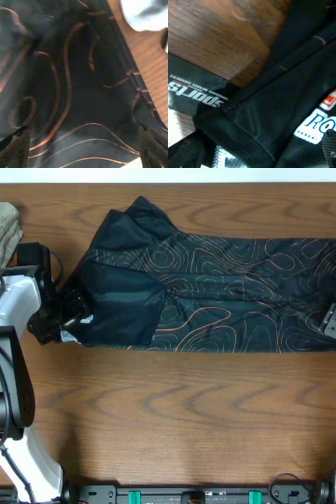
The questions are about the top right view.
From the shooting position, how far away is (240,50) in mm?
80

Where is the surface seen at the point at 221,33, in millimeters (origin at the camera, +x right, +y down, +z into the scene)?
(-15, -25, 76)

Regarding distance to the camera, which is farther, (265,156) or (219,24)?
(265,156)

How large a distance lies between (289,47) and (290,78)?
1.7 centimetres

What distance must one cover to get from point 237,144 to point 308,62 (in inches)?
2.48

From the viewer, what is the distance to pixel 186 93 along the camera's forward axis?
0.285 ft

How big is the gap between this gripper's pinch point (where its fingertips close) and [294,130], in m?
0.02

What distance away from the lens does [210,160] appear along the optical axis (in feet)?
0.33

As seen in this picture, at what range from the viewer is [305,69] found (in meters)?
0.08

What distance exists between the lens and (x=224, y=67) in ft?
0.27

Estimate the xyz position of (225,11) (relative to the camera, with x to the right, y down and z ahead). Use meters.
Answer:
(-0.012, -0.034, 0.072)

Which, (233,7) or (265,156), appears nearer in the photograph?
(233,7)

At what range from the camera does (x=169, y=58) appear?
0.08 metres

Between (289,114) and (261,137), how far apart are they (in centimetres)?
2.2

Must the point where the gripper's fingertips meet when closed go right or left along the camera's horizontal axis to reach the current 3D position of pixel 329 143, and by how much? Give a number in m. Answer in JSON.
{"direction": "right", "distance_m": 0.038}

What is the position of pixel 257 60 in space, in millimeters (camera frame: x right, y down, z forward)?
(3, -13, 82)

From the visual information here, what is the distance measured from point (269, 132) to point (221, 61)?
52mm

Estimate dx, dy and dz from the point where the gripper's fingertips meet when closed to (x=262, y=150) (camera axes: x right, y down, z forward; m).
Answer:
(0.000, 0.009, 0.002)

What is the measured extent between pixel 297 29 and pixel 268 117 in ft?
0.17

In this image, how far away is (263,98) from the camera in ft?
0.28

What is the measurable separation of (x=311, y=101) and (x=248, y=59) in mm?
45

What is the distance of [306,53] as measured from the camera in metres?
0.08

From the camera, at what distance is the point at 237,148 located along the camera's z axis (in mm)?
92
